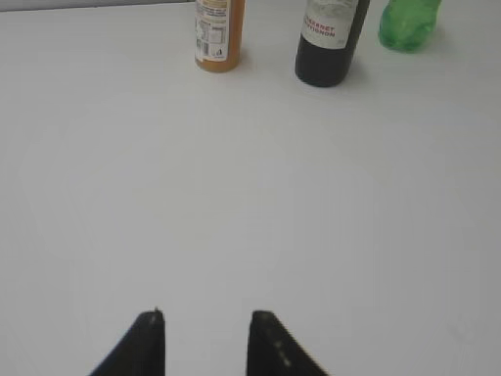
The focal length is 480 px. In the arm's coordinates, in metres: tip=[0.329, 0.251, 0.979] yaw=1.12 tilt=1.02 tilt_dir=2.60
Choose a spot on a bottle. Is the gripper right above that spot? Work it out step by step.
Bottle: pixel (333, 22)
Going straight down, the gripper lands: below the image
Gap right in the image ≈ 0.128 m
Gap up in the image ≈ 0.352 m
Image right, in the arm's axes = (cos(yaw), sin(yaw)) = (cos(1.12), sin(1.12)) = (0.436, 0.900)
Image up, in the arm's axes = (-sin(yaw), cos(yaw)) = (-0.900, 0.436)
Move = gap right × image right + gap up × image up = 0.128 × (0.436, 0.900) + 0.352 × (-0.900, 0.436) = (-0.261, 0.269) m
Target = tip + move = (0.329, 0.251) + (-0.261, 0.269) = (0.068, 0.520) m
Distance to move = √((-0.261)² + 0.269²) = 0.375 m
Lined up (within 0.02 m)? 0.375 ≥ 0.02, so no
